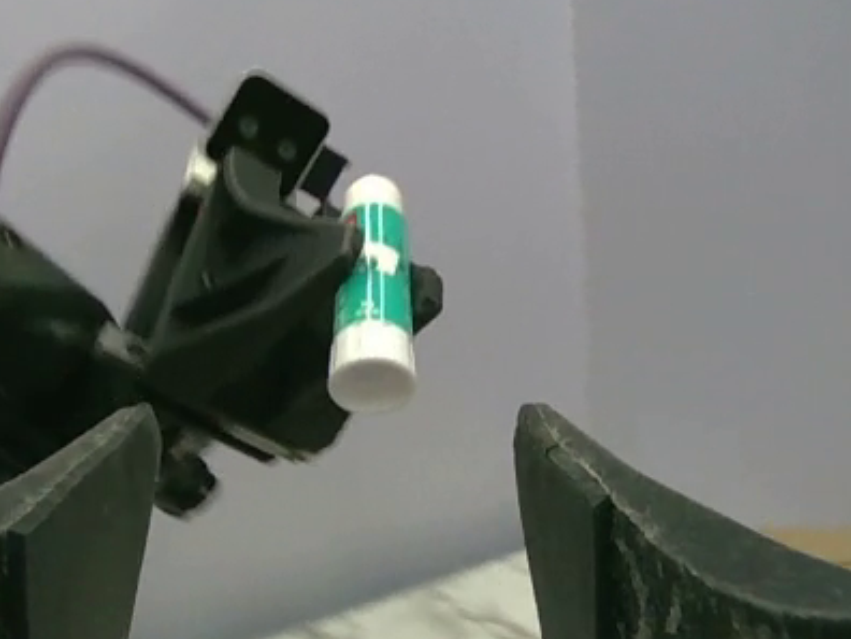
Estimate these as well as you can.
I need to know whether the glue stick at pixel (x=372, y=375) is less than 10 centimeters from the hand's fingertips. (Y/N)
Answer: Y
